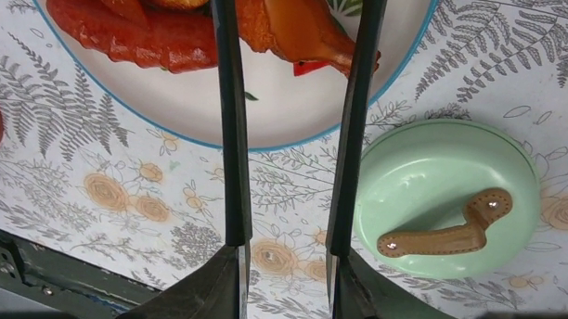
**If the robot picked up the food @ (173, 46), would it need to carry it left or right to reach the white plate @ (293, 111)?
[A] right
[B] left**
A

**Left or right in the image: which way should the green lid @ (441, 159) be moved to line up with the gripper?
[A] left
[B] right**
A

**Relative to the photo, should the white plate @ (293, 111) be pushed down or up so it arrives at the food @ (173, 46)?
[A] down
[B] up**
B

